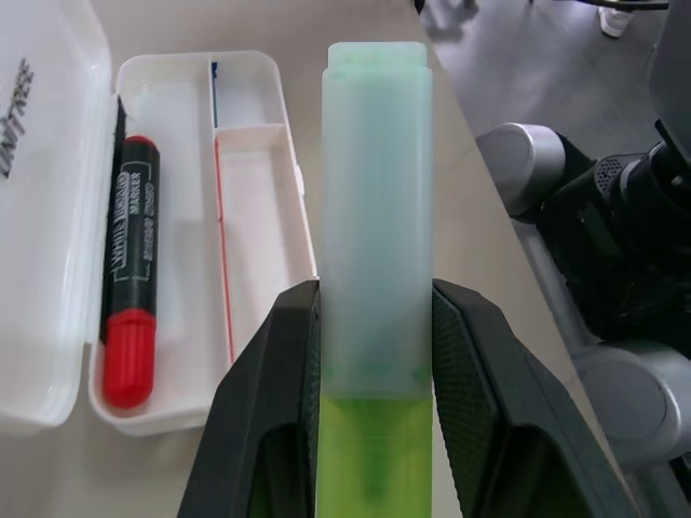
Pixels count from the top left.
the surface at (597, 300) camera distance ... 13.4 inches
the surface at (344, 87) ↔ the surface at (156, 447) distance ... 5.6 inches
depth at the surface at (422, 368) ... 3.5 inches
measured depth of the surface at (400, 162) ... 3.5 inches
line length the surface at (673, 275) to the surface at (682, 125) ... 4.2 inches
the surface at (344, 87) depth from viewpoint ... 3.6 inches
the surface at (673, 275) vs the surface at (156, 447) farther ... the surface at (673, 275)
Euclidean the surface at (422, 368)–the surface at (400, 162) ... 1.7 inches
